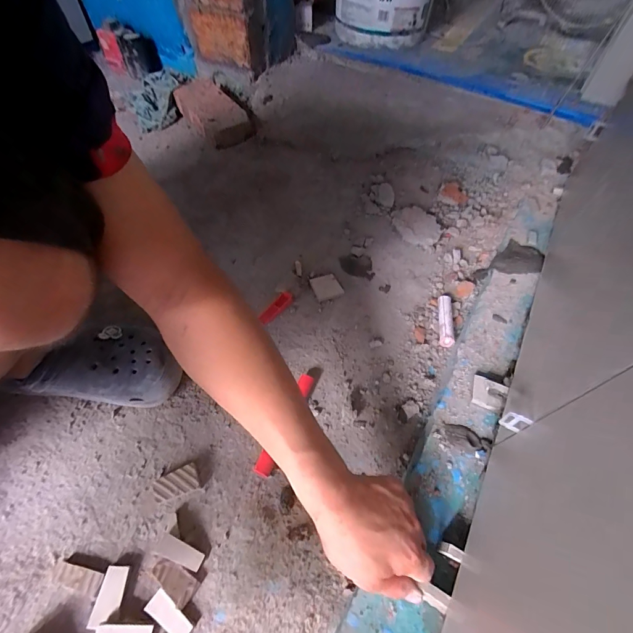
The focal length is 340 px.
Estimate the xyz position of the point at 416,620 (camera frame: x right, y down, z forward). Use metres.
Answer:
(0.095, 0.288, 0.325)

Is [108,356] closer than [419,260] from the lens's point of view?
Yes

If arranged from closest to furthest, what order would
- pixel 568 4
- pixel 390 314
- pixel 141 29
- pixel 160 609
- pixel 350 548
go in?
pixel 350 548
pixel 160 609
pixel 390 314
pixel 141 29
pixel 568 4

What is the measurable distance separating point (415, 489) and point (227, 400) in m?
0.24

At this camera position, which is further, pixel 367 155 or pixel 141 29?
pixel 141 29

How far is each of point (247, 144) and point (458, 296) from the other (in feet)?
2.04

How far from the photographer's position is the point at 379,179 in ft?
2.44

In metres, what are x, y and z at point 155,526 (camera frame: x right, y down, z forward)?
(-0.183, 0.239, 0.391)

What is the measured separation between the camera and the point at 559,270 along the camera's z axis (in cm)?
56.6

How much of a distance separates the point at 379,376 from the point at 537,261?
35.0 centimetres

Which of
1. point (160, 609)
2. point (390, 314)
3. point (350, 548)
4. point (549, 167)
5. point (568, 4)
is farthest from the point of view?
point (568, 4)

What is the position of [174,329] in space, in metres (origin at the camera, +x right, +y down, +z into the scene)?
(-0.123, 0.012, 0.299)

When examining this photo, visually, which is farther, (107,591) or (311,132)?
(311,132)

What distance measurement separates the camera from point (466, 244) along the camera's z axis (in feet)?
2.17

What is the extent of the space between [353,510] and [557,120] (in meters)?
1.00

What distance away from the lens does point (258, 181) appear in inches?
29.09

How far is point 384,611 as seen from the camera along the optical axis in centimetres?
32.9

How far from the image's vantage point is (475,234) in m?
0.68

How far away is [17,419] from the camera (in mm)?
448

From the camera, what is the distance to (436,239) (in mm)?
634

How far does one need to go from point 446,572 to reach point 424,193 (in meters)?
0.69

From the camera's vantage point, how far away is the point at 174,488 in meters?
0.40

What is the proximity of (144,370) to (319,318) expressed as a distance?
26.2 centimetres
